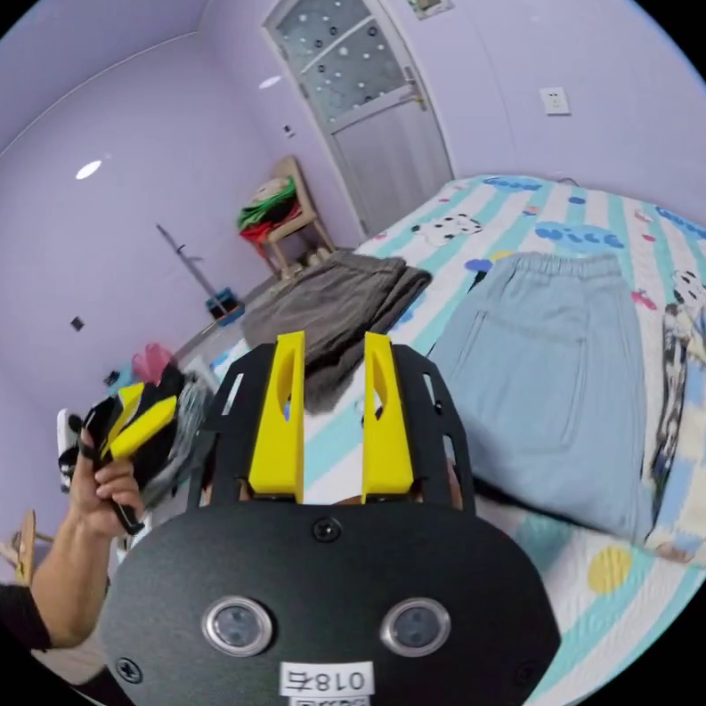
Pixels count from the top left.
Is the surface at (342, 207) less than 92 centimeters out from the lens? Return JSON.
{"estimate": false}

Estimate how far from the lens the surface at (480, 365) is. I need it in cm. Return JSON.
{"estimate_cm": 31.8}

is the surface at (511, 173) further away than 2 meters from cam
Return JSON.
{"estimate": false}

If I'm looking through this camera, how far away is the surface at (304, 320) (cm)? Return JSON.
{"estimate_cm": 51.5}

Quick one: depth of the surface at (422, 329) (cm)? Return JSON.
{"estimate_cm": 39.7}

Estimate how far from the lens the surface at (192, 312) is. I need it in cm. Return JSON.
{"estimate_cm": 195.5}

